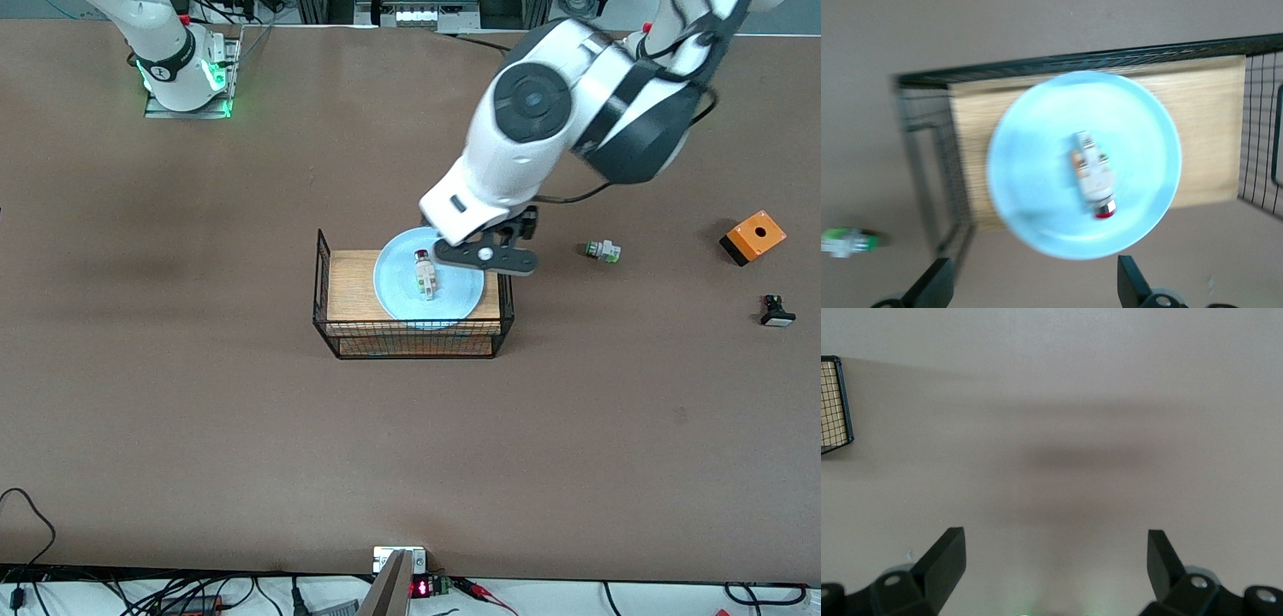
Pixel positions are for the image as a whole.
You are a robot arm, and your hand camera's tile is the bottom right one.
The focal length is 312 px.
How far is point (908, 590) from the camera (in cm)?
10.1
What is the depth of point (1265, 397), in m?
0.57
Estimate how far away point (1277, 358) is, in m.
0.56
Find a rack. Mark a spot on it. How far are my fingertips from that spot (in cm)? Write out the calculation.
Where the fingertips would meet: at (1059, 537), depth ≈ 16.4 cm
Rack: at (833, 407), depth ≈ 53.8 cm
Forward = object depth - fingertip depth = 53.8 - 16.4 = 37.4 cm
Right of the fingertips ≈ -42.0 cm
Down from the fingertips ≈ -8.9 cm
Straight-line distance = sqrt(forward^2 + right^2 + down^2) = sqrt(37.4^2 + (-42.0)^2 + (-8.9)^2) = 56.9 cm
